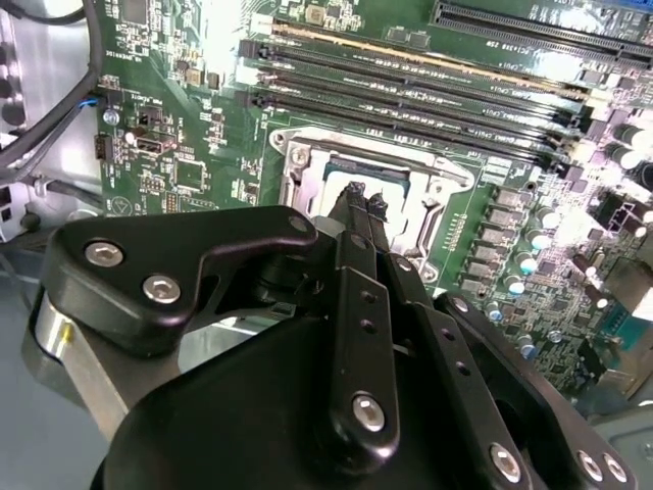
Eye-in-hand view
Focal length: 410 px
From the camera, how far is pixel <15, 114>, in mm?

227 mm

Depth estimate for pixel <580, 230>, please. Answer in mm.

204 mm

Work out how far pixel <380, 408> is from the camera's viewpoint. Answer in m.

0.064 m

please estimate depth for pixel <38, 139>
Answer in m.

0.168 m

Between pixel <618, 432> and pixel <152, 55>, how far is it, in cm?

28.6 cm

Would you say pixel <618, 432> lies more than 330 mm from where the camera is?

no

